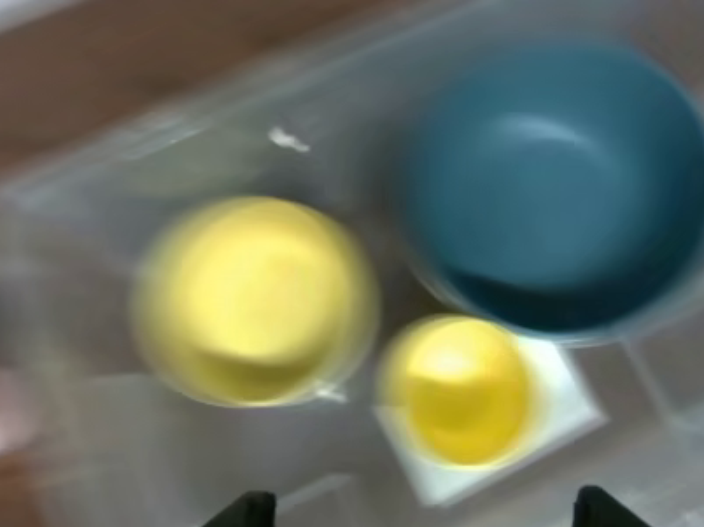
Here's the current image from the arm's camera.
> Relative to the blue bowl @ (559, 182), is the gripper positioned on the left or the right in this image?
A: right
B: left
B
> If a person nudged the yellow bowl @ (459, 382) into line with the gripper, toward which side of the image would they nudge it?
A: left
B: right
A
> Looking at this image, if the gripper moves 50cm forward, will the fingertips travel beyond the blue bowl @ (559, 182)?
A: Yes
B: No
A
